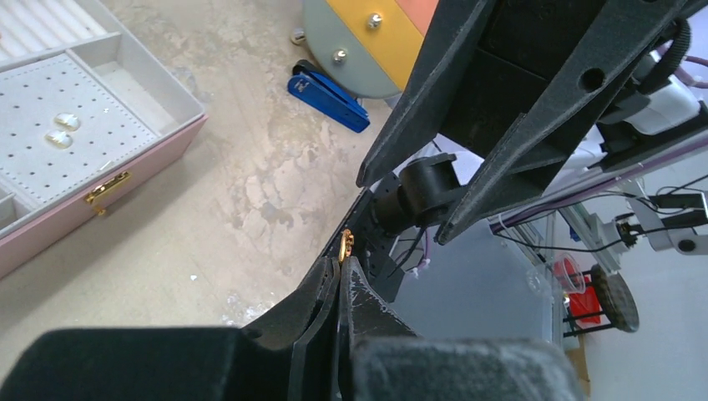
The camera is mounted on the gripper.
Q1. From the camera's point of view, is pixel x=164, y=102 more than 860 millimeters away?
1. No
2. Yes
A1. 1

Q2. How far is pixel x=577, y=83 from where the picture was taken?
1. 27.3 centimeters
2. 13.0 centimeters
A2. 2

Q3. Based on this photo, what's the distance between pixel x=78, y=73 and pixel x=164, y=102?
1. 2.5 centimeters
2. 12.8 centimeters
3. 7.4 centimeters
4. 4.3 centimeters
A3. 3

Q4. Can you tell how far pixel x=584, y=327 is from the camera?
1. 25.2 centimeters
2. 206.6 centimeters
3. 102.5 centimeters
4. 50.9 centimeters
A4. 2

